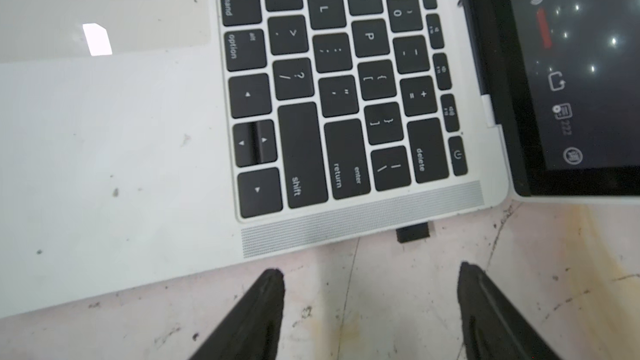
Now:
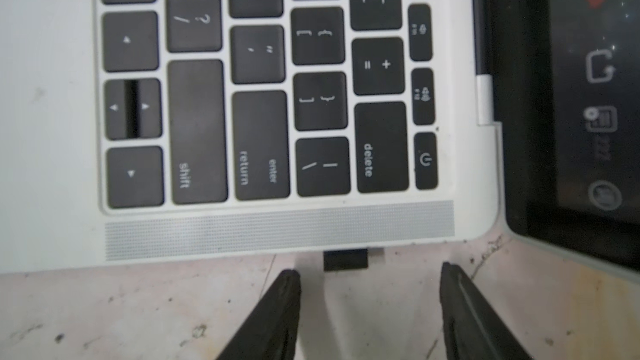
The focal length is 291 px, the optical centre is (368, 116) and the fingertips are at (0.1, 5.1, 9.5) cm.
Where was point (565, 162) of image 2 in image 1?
[546, 141]
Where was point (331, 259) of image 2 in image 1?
[404, 233]
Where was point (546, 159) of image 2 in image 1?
[534, 142]
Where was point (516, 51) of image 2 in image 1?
[503, 78]
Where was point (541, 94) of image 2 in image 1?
[524, 103]
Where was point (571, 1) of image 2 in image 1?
[534, 45]
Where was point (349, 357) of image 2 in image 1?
[420, 313]
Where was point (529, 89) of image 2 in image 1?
[516, 100]
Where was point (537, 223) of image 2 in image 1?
[535, 184]
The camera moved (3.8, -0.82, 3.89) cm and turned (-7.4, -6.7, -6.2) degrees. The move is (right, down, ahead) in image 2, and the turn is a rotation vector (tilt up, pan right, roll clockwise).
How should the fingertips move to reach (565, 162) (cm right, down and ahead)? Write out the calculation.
Match in image 1: (546, 141)
Lens distortion: small
With the camera's turn undone = (546, 141) rotated by (7.4, 6.7, 6.2) degrees = (593, 126)
Shift in y = 126 − 162 = -36 px
Pixels from centre = 126 − 116 = 10 px
Depth = (focal length × move down − pixels from centre × move ahead) / shift = (291 × (-0.82) − 10 × 3.89) / (-36) = (-238.62 − 38.9) / (-36) = -277.52 / (-36) = 7.7 cm
Right of the camera = (x − centre x) × depth / focal length = (565 − 368) × 7.7 / 291 = 5.2 cm
Down from the camera = (y − centre y) × depth / focal length = (162 − 116) × 7.7 / 291 = 1.2 cm
From the fingertips = (right, down, depth) − fingertips = (5.2, 1.2, 7.7) − (0.1, 5.1, 9.5) = (5.1, -3.9, -1.8) cm
Between the fingers? no
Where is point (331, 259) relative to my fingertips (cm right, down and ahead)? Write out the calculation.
Match in image 1: (404, 233)
Lens distortion: small
With the camera's turn undone = (404, 233) rotated by (7.4, 6.7, 6.2) degrees = (426, 198)
Shift in x = 426 − 331 = 95 px
Pixels from centre = 426 − 368 = 58 px
Depth = (focal length × move right − pixels from centre × move ahead) / shift = (291 × 3.8 − 58 × 3.89) / 95 = (1105.8 − 225.62) / 95 = 880.18 / 95 = 9.3 cm
Right of the camera ≈ -1.2 cm
Down from the camera ≈ 4.3 cm
From the fingertips = (right, down, depth) − fingertips = (-1.2, 4.3, 9.3) − (0.1, 5.1, 9.5) = (-1.3, -0.8, -0.2) cm
Between the fingers? yes
